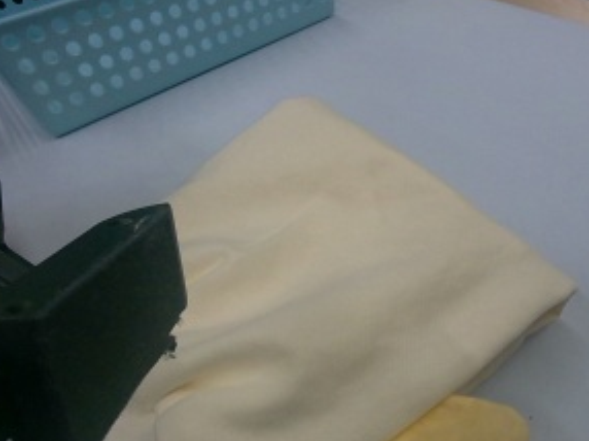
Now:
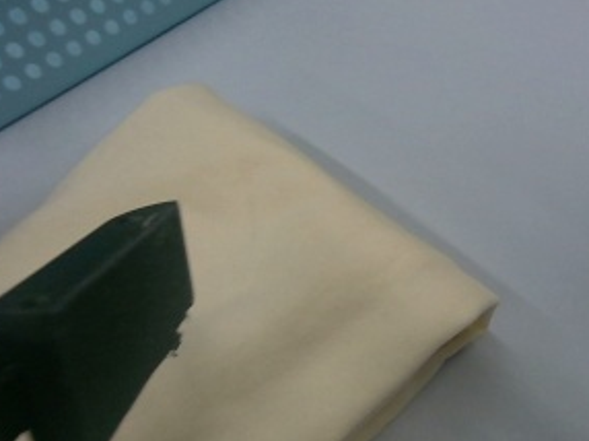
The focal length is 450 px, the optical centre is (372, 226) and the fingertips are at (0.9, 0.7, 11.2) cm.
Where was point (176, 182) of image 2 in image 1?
[317, 171]
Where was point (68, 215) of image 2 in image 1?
[222, 188]
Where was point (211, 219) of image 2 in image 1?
[344, 204]
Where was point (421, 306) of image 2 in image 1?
[526, 281]
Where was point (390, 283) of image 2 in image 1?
[500, 262]
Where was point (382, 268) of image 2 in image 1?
[489, 252]
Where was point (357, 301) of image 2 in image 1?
[474, 274]
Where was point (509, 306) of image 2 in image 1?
[578, 299]
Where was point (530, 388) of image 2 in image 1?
out of view
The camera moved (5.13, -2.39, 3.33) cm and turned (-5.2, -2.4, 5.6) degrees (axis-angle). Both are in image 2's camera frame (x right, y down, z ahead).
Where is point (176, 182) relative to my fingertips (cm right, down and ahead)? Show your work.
Same point in image 1: (317, 171)
Lens distortion: small
With the camera's turn undone = (317, 171) rotated by (5.2, 2.4, -5.6) degrees = (328, 134)
Disparity in x = 328 - 176 = 152 px
Pixels from centre = 328 - 372 = -44 px
Depth = (focal length * move right - pixels from centre * move ahead) / disparity = (450 * 5.13 - (-44) * 3.33) / 152 = (2308.5 - (-146.52)) / 152 = 2455.02 / 152 = 16.2 cm
Right of the camera = (x - centre x) * depth / focal length = (176 - 372) * 16.2 / 450 = -7.1 cm
Down from the camera = (y - centre y) * depth / focal length = (182 - 226) * 16.2 / 450 = -1.6 cm
From the fingertips = (right, down, depth) - fingertips = (-7.1, -1.6, 16.2) - (0.9, 0.7, 11.2) = (-8.0, -2.3, 5.0) cm
Would the fingertips close on that exact spot? no
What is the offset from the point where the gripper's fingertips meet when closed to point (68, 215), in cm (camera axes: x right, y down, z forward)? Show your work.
Same point in image 1: (222, 188)
Lens distortion: small
With the camera's turn undone = (222, 188) rotated by (5.2, 2.4, -5.6) degrees = (236, 161)
Disparity in x = 236 - 68 = 168 px
Pixels from centre = 236 - 372 = -136 px
Depth = (focal length * move right - pixels from centre * move ahead) / disparity = (450 * 5.13 - (-136) * 3.33) / 168 = (2308.5 - (-452.88)) / 168 = 2761.38 / 168 = 16.4 cm
Right of the camera = (x - centre x) * depth / focal length = (68 - 372) * 16.4 / 450 = -11.1 cm
Down from the camera = (y - centre y) * depth / focal length = (215 - 226) * 16.4 / 450 = -0.4 cm
From the fingertips = (right, down, depth) - fingertips = (-11.1, -0.4, 16.4) - (0.9, 0.7, 11.2) = (-12.0, -1.1, 5.2) cm
Would the fingertips close on that exact spot? no
